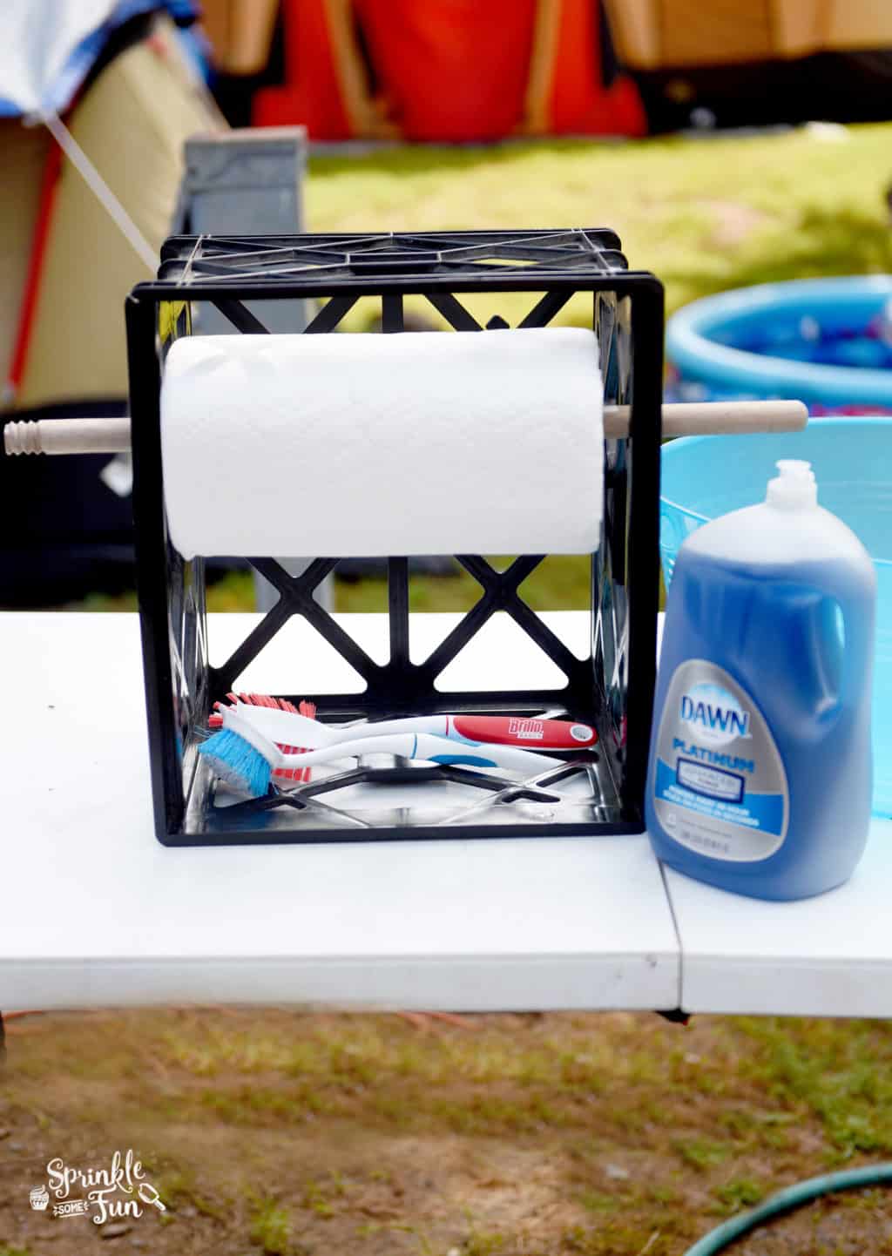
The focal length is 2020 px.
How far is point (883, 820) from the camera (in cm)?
134.0
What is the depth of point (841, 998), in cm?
118.1
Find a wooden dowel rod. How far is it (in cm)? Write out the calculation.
Location: (715, 418)
Edges: (604, 421), (806, 416)
Span in the image = √((806 − 604)² + (421 − 416)²) = 202 px
Actual span ≈ 12.6 cm
Depth = focal length × actual span ÷ span in the image = 2020 × 12.6 ÷ 202 = 126.0 cm
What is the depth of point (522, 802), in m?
1.339
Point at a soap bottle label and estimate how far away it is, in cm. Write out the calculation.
Location: (719, 769)
Edges: (691, 661), (741, 861)
Span in the image = √((741 − 691)² + (861 − 661)²) = 206 px
Actual span ≈ 12.4 cm
Depth = focal length × actual span ÷ span in the image = 2020 × 12.4 ÷ 206 = 121.6 cm
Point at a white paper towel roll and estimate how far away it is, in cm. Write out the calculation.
Location: (383, 445)
Edges: (165, 445), (602, 441)
Span in the image = √((602 − 165)² + (445 − 441)²) = 437 px
Actual span ≈ 26.2 cm
Depth = focal length × actual span ÷ span in the image = 2020 × 26.2 ÷ 437 = 121.1 cm
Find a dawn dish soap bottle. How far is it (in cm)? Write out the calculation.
Location: (766, 698)
Edges: (752, 894), (786, 461)
Span in the image = √((786 − 752)² + (894 − 461)²) = 434 px
Actual span ≈ 25.7 cm
Depth = focal length × actual span ÷ span in the image = 2020 × 25.7 ÷ 434 = 119.6 cm
